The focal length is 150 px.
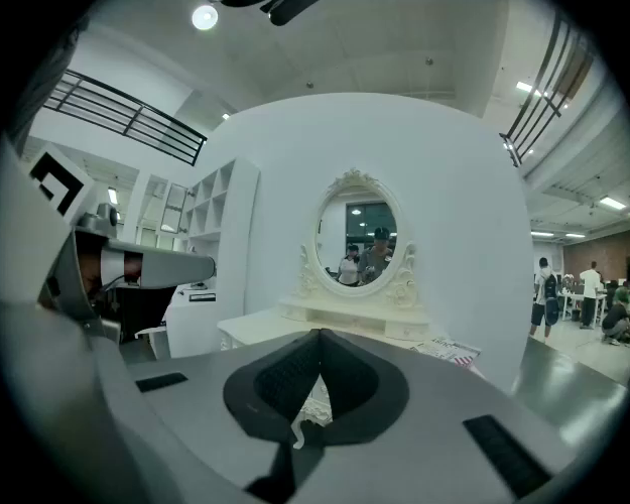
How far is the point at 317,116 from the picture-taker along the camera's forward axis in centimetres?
105.3

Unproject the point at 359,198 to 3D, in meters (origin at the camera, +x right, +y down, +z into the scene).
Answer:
(0.255, -0.314, 0.832)

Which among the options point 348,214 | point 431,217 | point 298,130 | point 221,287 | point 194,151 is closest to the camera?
point 431,217

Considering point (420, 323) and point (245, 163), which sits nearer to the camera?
point (420, 323)

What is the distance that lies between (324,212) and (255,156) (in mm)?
1056

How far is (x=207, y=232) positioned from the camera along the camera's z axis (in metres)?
1.142

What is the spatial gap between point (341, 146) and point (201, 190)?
151.9 cm

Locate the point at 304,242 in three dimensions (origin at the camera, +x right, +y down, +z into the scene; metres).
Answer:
(-0.060, -0.057, 0.900)

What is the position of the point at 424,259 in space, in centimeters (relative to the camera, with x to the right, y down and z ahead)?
(51.5, 3.5, 61.7)

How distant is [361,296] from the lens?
2.350ft

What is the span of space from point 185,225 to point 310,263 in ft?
5.263

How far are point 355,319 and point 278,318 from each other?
15.72 inches

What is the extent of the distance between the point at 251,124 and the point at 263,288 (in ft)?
6.691

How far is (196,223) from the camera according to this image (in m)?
1.349

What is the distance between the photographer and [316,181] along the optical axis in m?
0.952

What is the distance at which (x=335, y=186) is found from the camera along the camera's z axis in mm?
852

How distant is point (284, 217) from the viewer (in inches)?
40.91

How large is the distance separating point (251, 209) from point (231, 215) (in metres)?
0.212

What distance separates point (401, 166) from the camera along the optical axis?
2.340ft

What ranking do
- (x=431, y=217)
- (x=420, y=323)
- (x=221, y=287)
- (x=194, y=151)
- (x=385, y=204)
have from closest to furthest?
(x=420, y=323) < (x=431, y=217) < (x=385, y=204) < (x=221, y=287) < (x=194, y=151)

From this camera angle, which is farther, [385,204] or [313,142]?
[313,142]

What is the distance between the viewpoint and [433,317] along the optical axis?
55.7 centimetres

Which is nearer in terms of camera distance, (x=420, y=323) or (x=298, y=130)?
(x=420, y=323)
